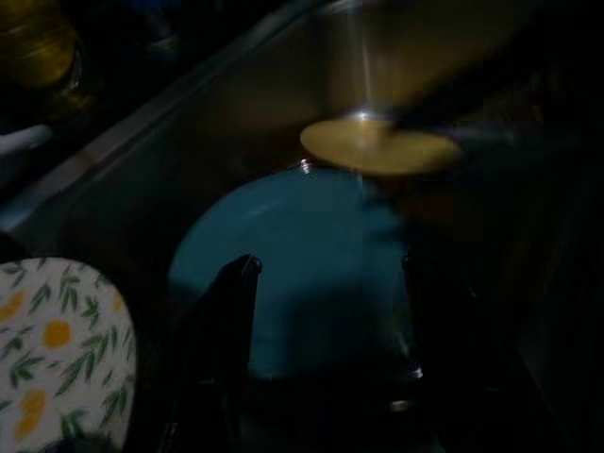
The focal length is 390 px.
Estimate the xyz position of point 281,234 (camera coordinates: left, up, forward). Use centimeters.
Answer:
(1.9, -1.0, 31.3)

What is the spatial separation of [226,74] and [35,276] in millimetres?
312

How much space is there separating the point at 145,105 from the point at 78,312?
26.8 cm

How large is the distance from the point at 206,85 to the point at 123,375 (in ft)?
1.14

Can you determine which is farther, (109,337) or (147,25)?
(147,25)

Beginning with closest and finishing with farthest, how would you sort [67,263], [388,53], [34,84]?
1. [67,263]
2. [34,84]
3. [388,53]

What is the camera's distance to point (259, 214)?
0.34 m

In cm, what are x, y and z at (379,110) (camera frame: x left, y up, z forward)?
(-11.8, 17.4, 59.1)

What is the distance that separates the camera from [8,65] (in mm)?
342

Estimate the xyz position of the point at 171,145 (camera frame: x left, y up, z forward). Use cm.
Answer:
(14.1, 8.1, 40.0)

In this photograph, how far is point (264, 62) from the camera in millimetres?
470

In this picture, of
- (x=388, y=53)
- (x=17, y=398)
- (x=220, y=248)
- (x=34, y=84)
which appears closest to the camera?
(x=17, y=398)

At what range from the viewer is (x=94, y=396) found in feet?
0.51

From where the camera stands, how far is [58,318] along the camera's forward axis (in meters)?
0.19

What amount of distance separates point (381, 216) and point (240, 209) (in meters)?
0.12

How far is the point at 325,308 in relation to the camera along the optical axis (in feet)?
0.82

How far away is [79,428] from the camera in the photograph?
148 millimetres

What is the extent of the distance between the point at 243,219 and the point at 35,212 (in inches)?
6.84

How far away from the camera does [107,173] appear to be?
354 mm

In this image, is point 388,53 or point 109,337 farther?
point 388,53

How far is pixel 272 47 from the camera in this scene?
471 mm

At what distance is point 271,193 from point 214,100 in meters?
0.16

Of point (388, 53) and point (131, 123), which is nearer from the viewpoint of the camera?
point (131, 123)
